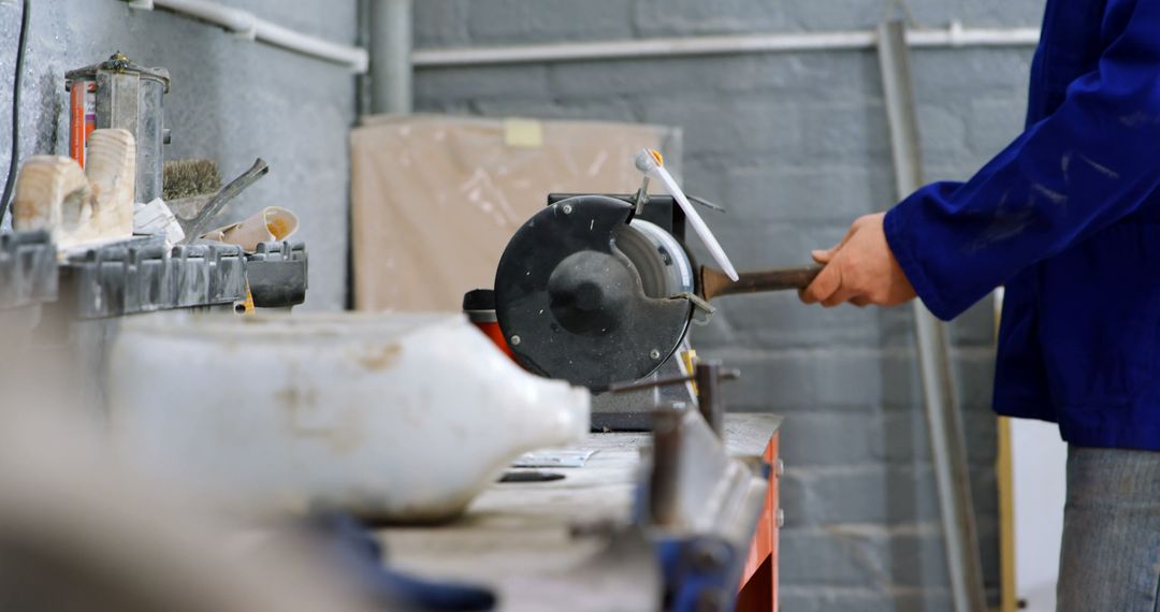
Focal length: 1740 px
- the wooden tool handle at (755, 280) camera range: 172.3 centimetres
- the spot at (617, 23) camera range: 250.0 centimetres
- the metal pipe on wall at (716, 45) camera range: 245.9 centimetres
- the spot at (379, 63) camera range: 250.8 centimetres
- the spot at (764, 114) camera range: 246.7 centimetres
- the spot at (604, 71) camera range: 250.8 centimetres
